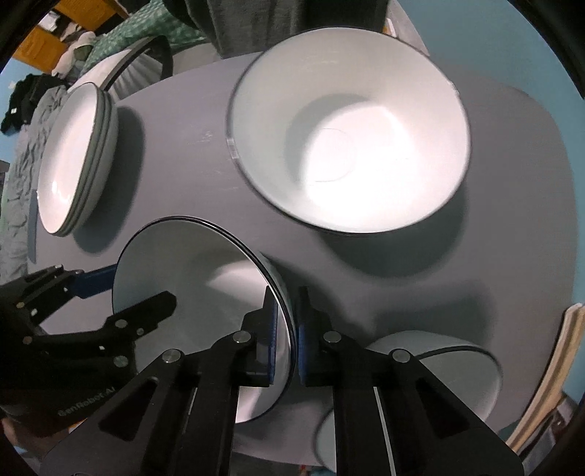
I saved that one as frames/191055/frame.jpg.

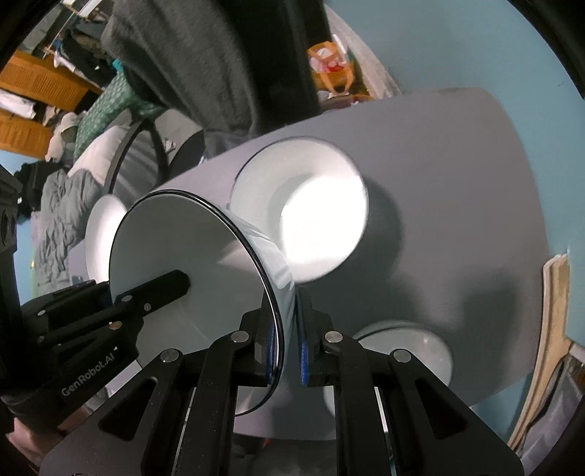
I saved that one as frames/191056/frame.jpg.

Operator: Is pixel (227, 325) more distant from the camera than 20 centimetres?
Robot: No.
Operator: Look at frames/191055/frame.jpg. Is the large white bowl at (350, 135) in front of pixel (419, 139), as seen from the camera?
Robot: No.
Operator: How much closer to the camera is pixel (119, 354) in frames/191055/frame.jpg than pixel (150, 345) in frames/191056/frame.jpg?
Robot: 4.5 centimetres.
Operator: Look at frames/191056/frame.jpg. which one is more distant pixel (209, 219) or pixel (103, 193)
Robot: Pixel (103, 193).
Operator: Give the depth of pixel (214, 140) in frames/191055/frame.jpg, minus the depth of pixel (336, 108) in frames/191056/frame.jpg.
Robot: -43.6 centimetres.
